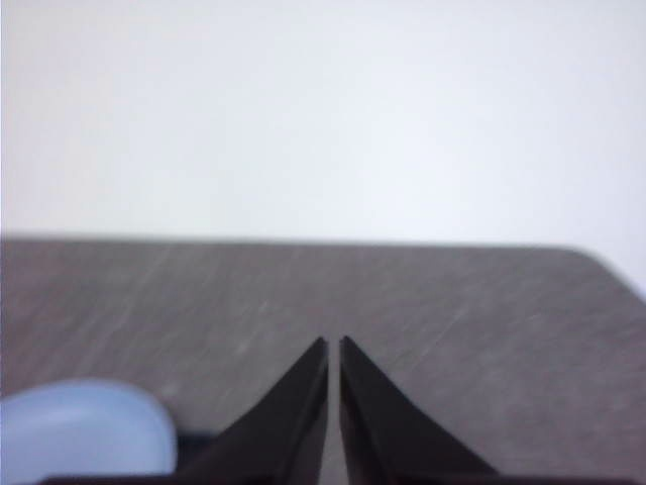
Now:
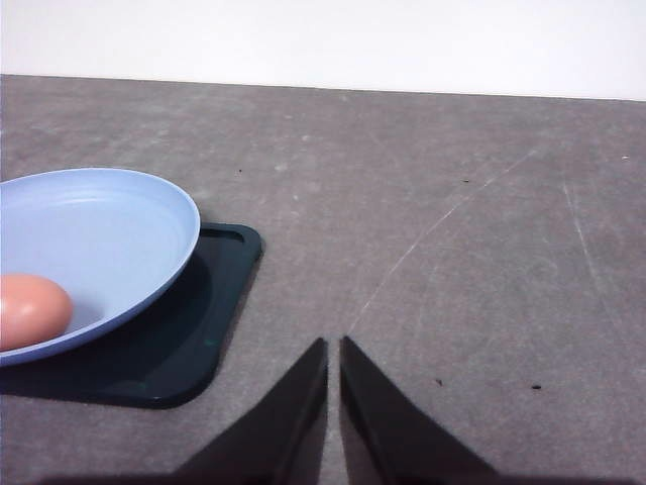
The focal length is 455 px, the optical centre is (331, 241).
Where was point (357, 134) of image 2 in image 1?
[312, 298]
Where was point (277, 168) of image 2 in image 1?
[242, 346]
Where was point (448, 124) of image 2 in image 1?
[390, 280]
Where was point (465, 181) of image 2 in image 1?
[409, 351]
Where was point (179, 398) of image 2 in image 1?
out of view
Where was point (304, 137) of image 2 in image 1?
[264, 305]
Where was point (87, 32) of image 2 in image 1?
[52, 199]
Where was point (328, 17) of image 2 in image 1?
[280, 185]
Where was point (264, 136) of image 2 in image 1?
[228, 306]
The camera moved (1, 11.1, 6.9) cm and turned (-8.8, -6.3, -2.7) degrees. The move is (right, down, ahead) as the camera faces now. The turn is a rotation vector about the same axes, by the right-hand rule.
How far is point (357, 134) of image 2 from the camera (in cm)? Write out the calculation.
In image 1: (312, 298)
Lens distortion: small
Corrected for the turn = (312, 298) rotated by (8.8, 6.3, 2.7) degrees = (361, 228)
Shift in y = 228 - 134 = 94 px
Pixels from centre = 228 - 241 = -13 px
Depth = (focal length · move down - pixels from centre · move ahead) / shift = (455 · 11.1 - (-13) · 6.9) / 94 = (5050.5 - (-89.7)) / 94 = 5140.2 / 94 = 54.7 cm
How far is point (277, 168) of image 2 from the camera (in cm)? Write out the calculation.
In image 1: (242, 346)
Lens distortion: small
Corrected for the turn = (242, 346) rotated by (8.8, 6.3, 2.7) degrees = (291, 270)
Shift in y = 270 - 168 = 102 px
Pixels from centre = 270 - 241 = 29 px
Depth = (focal length · move down - pixels from centre · move ahead) / shift = (455 · 11.1 - 29 · 6.9) / 102 = (5050.5 - 200.1) / 102 = 4850.4 / 102 = 47.6 cm
